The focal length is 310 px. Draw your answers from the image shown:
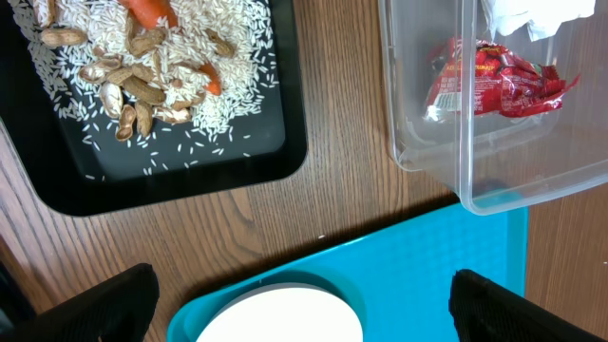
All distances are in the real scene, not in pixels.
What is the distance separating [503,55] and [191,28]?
0.835 ft

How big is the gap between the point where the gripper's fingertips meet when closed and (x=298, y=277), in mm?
238

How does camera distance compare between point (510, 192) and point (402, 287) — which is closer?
point (510, 192)

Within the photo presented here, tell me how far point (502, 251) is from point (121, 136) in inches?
17.12

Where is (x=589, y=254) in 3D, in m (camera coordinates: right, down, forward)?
(0.404, 0.117, 0.435)

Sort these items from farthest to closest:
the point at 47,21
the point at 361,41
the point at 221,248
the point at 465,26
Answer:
the point at 221,248 > the point at 361,41 > the point at 47,21 > the point at 465,26

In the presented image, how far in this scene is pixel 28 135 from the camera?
0.657 ft

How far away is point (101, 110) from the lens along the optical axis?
0.751ft

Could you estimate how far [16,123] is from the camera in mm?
192

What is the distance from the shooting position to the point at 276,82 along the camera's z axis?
250 mm

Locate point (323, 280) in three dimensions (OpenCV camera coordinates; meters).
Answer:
(0.019, 0.116, 0.330)

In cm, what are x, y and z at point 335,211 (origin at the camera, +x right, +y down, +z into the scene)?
(3.0, 3.9, 30.8)

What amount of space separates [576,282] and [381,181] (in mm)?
383

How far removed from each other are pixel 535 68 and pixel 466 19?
0.15m

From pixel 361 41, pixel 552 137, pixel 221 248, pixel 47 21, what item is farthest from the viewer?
pixel 552 137

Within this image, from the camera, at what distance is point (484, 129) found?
1.011ft

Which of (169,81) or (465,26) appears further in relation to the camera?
(169,81)

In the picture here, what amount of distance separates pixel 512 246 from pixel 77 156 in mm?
468

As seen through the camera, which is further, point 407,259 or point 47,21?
point 407,259

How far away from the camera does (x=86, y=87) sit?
0.727ft

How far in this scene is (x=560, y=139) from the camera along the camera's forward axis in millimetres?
312

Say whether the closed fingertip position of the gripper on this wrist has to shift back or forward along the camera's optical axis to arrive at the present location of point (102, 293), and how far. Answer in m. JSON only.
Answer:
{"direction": "back", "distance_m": 0.023}

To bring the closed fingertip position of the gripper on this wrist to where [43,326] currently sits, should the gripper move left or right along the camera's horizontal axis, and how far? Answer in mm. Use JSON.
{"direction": "left", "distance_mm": 49}

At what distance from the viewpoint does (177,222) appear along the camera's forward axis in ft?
0.89

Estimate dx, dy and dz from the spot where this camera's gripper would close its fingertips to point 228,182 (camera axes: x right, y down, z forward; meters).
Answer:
(-0.063, -0.025, 0.159)

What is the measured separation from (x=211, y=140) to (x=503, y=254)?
0.38 meters

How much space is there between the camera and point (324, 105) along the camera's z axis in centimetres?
27.0
